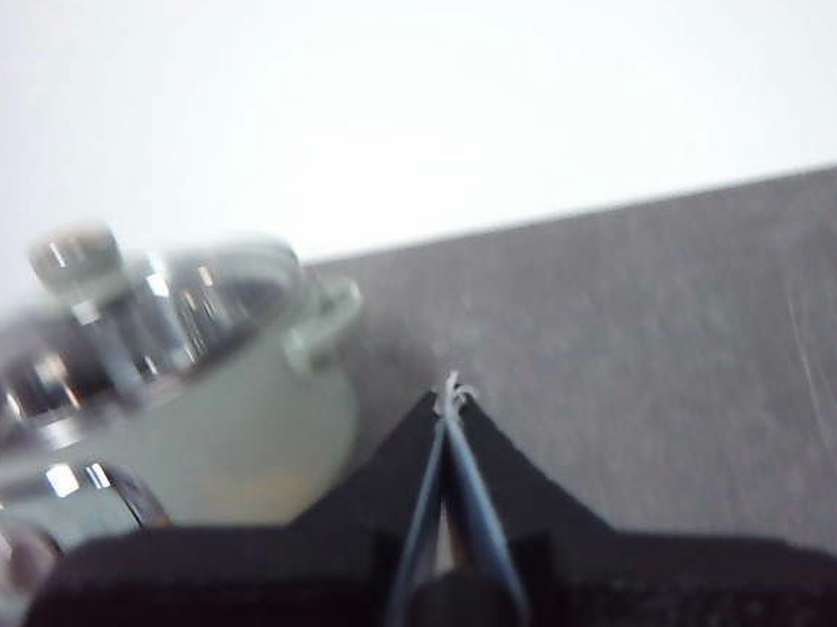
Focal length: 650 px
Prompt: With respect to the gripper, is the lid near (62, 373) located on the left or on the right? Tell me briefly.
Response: Relative to the end effector, the lid near (62, 373) falls on the left.

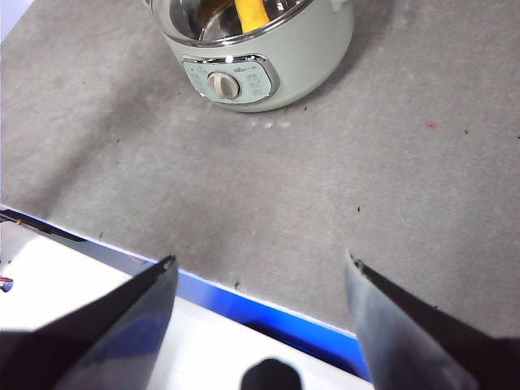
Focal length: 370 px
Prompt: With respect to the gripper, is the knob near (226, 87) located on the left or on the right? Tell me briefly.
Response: Relative to the end effector, the knob near (226, 87) falls on the left.

